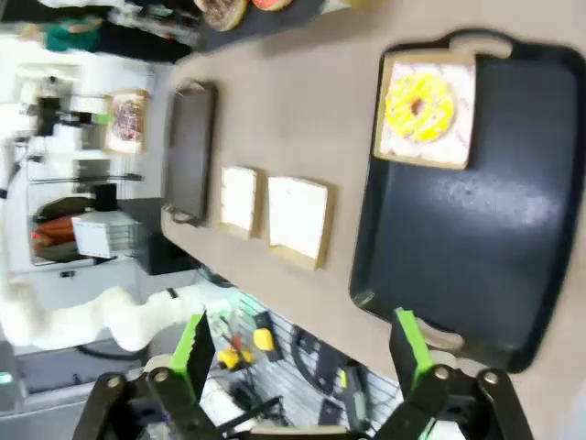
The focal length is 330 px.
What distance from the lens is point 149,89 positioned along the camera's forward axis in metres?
3.649

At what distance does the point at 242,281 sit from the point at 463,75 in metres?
0.610

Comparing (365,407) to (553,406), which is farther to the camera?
(365,407)

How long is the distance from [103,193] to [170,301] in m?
1.491

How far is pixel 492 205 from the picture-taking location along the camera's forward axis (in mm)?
349

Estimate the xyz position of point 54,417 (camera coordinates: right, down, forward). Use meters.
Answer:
(-3.104, 2.458, 2.973)

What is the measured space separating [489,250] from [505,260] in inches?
0.98

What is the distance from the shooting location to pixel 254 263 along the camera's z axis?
0.711 metres

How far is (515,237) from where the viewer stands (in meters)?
0.330

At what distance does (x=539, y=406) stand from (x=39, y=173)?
14.143 feet

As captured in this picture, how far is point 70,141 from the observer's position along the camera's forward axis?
125.82 inches

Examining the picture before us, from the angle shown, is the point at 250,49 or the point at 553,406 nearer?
the point at 553,406

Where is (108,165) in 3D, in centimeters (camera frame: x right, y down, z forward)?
(-228.4, -76.3, 360.9)

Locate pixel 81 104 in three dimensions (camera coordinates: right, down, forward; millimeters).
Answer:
(-2501, -1455, 3172)

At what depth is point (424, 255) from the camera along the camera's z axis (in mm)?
422

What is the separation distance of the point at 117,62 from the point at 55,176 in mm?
1568

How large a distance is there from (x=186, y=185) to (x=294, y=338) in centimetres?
52.2

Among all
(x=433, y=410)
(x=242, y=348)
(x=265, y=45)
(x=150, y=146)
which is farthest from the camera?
(x=150, y=146)

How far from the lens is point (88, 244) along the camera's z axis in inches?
71.13

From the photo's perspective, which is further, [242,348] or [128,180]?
[128,180]

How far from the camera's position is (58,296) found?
11.153ft

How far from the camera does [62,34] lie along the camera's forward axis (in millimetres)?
1711

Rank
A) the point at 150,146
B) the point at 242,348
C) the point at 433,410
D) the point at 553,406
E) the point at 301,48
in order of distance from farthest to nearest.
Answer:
1. the point at 150,146
2. the point at 242,348
3. the point at 301,48
4. the point at 553,406
5. the point at 433,410
